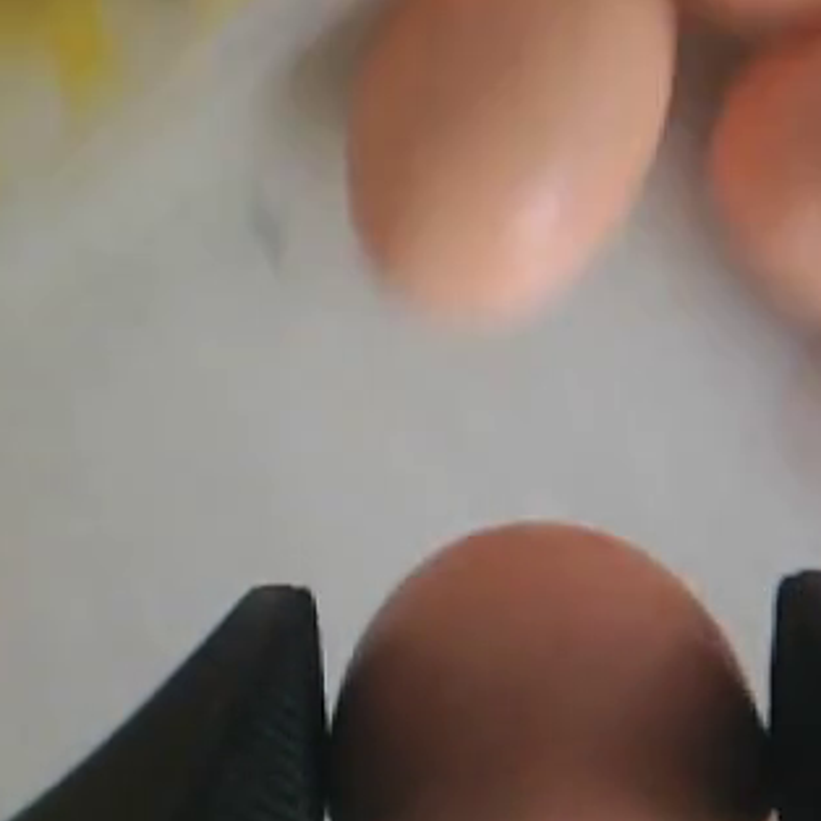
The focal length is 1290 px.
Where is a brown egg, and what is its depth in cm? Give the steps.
Location: (550, 806)
Edges: (335, 760), (762, 760)
Apparent size = 762 - 335 = 427 px
Real size ≈ 3.8 cm
Distance = focal length · real size / apparent size = 1290 · 3.8 / 427 = 11.5 cm
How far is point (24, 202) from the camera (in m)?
0.19
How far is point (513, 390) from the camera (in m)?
0.22
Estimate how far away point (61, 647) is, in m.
0.21
